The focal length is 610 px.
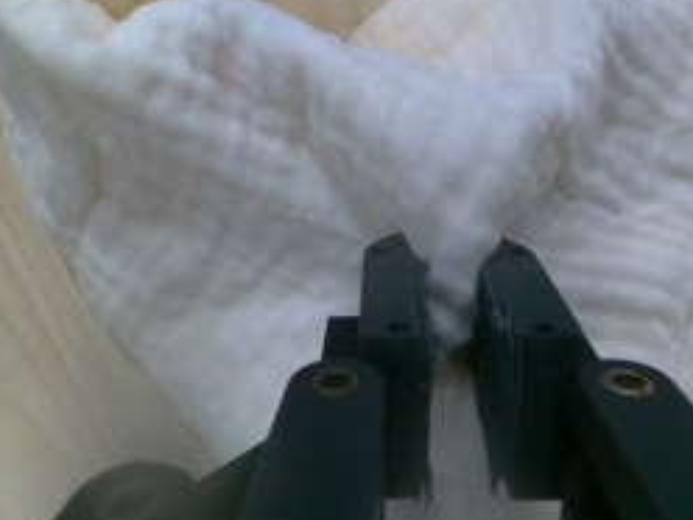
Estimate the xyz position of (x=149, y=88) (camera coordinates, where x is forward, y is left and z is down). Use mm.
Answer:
(101, 32, -28)

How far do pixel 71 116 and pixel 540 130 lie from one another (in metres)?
0.078

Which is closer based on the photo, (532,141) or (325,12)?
(532,141)

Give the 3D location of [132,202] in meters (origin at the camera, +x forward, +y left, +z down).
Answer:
(0.113, 0.038, -0.010)

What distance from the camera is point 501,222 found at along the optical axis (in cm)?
9.6

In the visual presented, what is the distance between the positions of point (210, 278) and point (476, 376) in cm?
4.9

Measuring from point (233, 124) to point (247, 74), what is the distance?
1.0cm

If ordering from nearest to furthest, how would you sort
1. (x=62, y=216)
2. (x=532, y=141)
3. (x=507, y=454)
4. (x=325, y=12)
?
1. (x=507, y=454)
2. (x=532, y=141)
3. (x=62, y=216)
4. (x=325, y=12)

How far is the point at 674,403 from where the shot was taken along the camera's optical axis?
0.200 feet

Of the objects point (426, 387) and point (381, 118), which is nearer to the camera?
point (426, 387)

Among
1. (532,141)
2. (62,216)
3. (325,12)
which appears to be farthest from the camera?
(325,12)

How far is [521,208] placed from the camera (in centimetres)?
9.7

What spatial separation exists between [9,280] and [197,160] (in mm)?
75

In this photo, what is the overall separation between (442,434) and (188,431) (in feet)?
0.138

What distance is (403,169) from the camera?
9.8 cm

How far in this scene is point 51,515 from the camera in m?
0.122

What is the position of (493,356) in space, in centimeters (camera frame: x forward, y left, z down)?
(8.1, -2.0, 1.3)

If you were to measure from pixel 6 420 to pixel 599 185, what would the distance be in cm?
12.8

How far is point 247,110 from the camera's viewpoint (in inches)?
4.33

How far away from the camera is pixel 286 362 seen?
99mm

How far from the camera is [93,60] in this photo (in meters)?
0.100

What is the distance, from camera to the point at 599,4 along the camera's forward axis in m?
0.107
